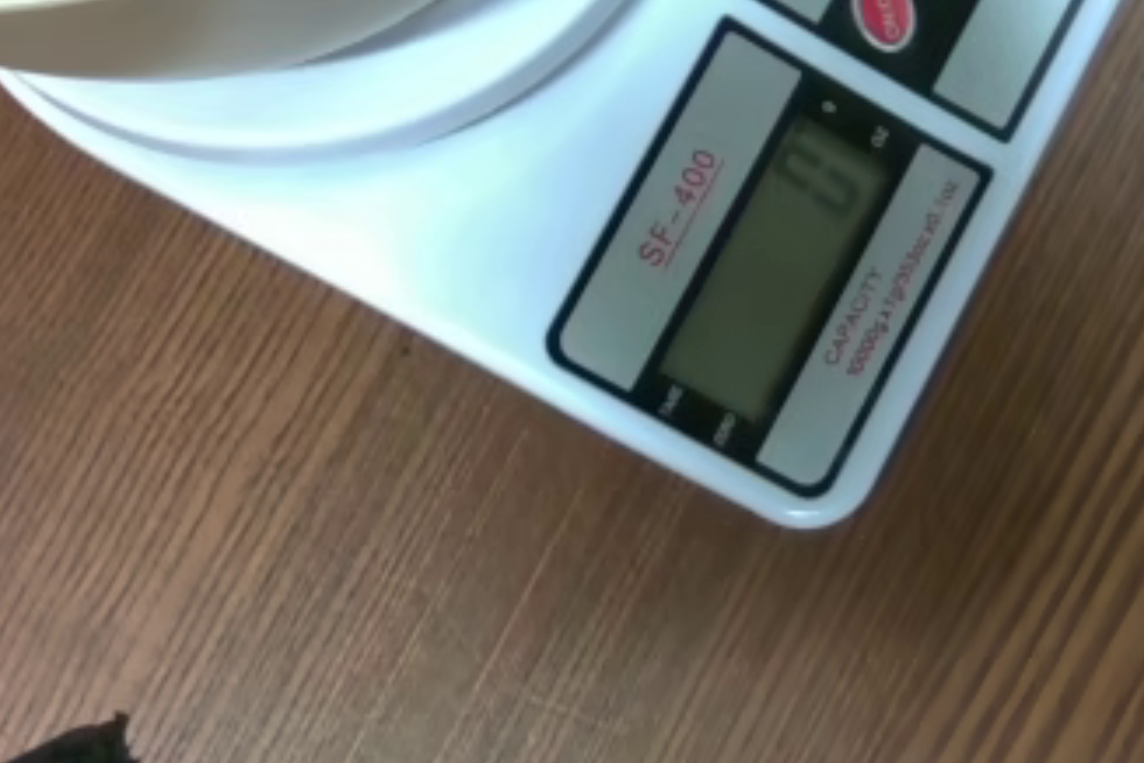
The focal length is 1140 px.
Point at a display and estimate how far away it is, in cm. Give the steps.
Position in the image: (739, 344)
Endpoints: (709, 397), (847, 145)
Apparent size = √((847 − 709)² + (397 − 145)²) = 287 px
Actual size ≈ 5.1 cm
Depth = focal length × actual size ÷ apparent size = 1140 × 5.1 ÷ 287 = 20.3 cm
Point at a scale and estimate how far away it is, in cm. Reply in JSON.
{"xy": [662, 169], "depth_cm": 19.7}
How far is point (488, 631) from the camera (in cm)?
21.2
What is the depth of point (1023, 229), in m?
0.220
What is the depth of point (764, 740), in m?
0.211
